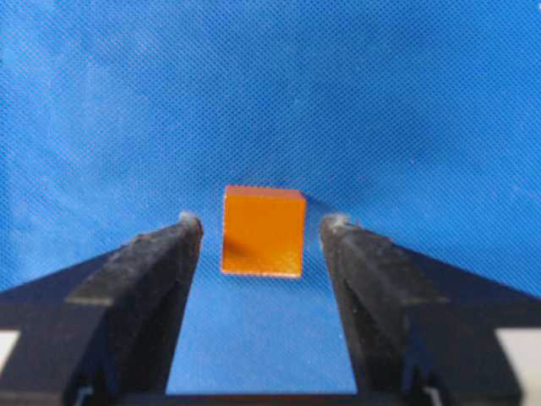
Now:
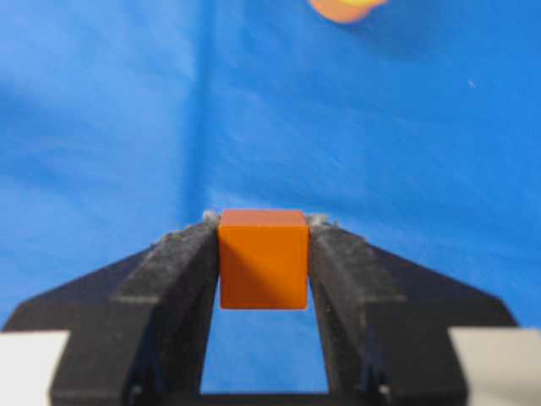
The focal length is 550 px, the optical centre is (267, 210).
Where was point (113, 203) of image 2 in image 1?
out of view
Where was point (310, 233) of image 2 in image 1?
moved
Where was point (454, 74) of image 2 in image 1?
out of view
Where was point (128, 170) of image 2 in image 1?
out of view
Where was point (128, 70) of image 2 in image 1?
out of view
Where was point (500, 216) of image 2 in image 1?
out of view
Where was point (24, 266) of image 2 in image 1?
out of view
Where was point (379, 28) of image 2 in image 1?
out of view
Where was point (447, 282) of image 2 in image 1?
on the gripper
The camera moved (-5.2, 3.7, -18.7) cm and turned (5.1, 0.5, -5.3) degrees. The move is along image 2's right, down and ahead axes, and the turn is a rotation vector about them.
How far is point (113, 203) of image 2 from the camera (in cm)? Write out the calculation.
Match in image 1: out of view, so can't triangulate
Depth ≈ 37.9 cm
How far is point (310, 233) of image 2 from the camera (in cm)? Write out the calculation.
Match in image 1: it moved, so can't triangulate
Depth ≈ 14.8 cm
